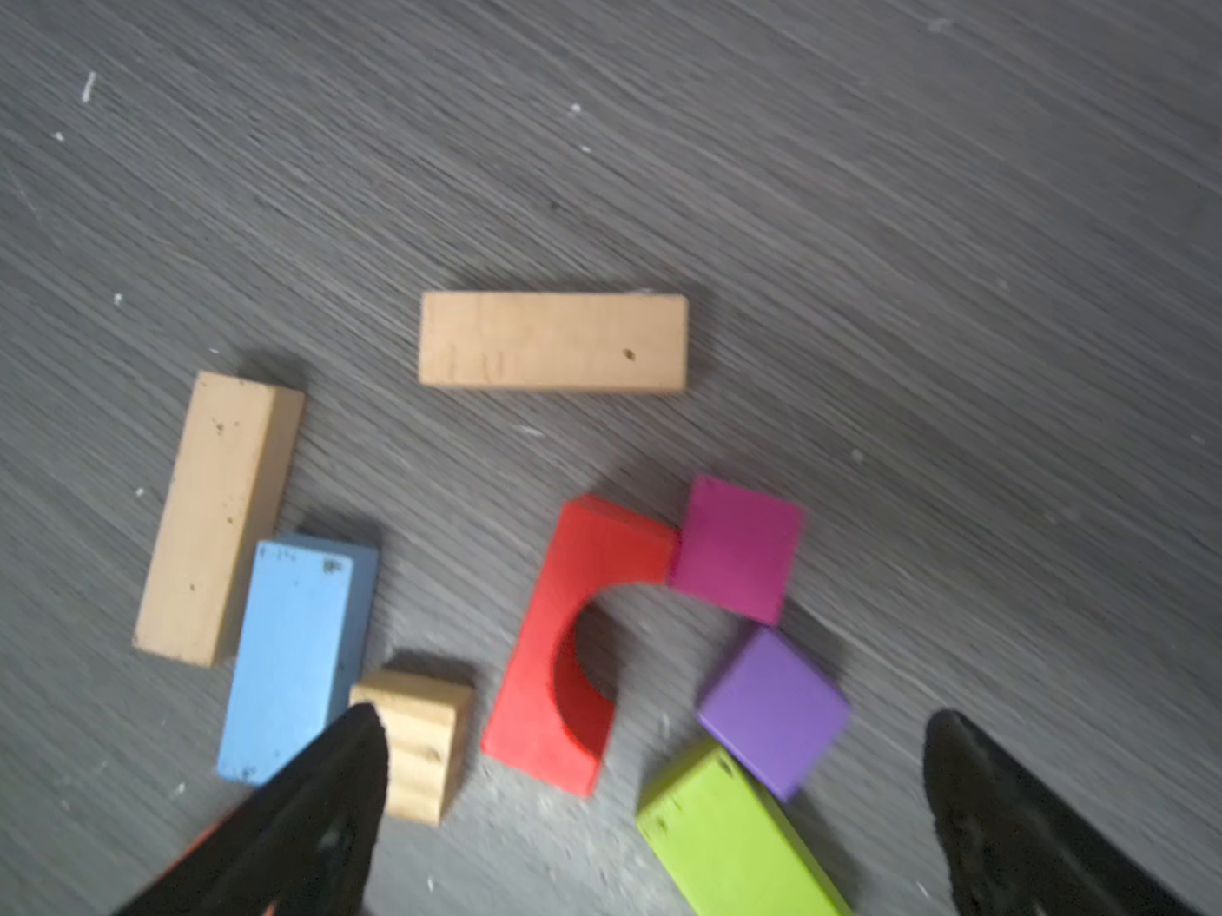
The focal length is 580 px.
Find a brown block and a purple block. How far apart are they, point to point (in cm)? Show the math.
Brown block: pixel (241, 416), depth ≈ 16.6 cm
Purple block: pixel (774, 709), depth ≈ 15.1 cm
Difference in the image plane ≈ 16.4 cm
Depth difference = 16.6 - 15.1 = 1.5 cm
Distance = sqrt(difference in the image plane^2 + depth difference^2) = sqrt(16.4^2 + 1.5^2) = 16.5 cm
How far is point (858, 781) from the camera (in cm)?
16.3
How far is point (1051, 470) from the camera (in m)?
0.166
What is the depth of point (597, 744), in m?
0.146
